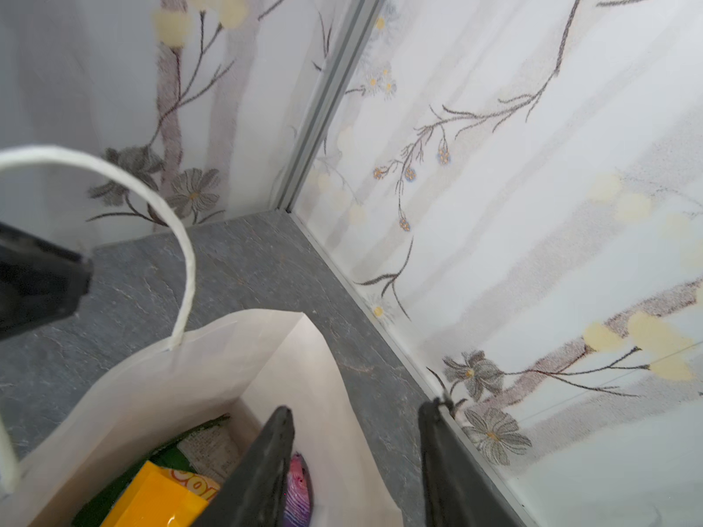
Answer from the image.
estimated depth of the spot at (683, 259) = 333 mm
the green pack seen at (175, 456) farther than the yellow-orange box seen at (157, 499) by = 127 mm
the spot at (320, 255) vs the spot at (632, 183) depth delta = 303 mm
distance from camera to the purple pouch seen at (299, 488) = 241 mm
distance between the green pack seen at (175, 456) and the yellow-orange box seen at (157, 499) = 152 mm
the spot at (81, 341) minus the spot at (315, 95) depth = -175 mm
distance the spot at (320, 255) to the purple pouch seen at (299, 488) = 444 mm
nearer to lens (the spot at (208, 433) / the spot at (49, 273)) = The spot at (49, 273)
